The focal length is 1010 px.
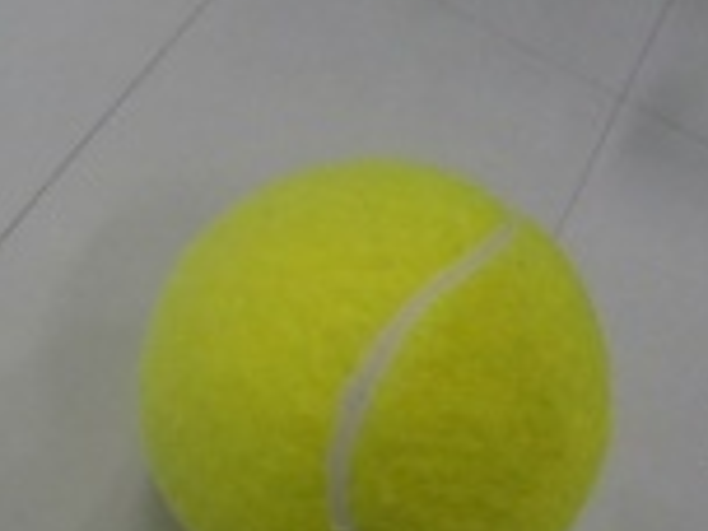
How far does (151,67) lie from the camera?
218mm

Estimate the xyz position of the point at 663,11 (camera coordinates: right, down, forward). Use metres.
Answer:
(0.077, -0.063, 0.273)

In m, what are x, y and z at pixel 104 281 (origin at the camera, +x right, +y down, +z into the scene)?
(-0.047, 0.003, 0.186)

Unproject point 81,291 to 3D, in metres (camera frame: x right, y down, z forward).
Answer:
(-0.051, 0.005, 0.183)

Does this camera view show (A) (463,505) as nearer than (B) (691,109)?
Yes

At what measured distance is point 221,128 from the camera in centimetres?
21.4

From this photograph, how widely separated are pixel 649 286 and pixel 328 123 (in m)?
0.08

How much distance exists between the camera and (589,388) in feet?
0.44

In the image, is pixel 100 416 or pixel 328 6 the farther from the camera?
pixel 328 6

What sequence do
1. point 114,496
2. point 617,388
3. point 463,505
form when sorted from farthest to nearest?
1. point 617,388
2. point 114,496
3. point 463,505

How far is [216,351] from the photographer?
0.12 metres

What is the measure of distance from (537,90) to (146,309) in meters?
0.11

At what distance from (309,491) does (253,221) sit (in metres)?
0.04

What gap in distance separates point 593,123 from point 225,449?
0.15 metres

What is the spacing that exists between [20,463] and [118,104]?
8.2 centimetres

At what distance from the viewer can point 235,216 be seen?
0.14 meters

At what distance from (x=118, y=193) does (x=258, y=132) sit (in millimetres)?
34

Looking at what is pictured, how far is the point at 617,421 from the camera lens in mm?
200

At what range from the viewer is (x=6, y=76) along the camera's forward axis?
8.10 inches

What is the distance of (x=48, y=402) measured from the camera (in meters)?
0.17

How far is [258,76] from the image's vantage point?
0.736 feet

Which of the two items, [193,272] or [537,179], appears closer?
[193,272]

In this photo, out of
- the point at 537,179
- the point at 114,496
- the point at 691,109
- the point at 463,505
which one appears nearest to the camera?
the point at 463,505
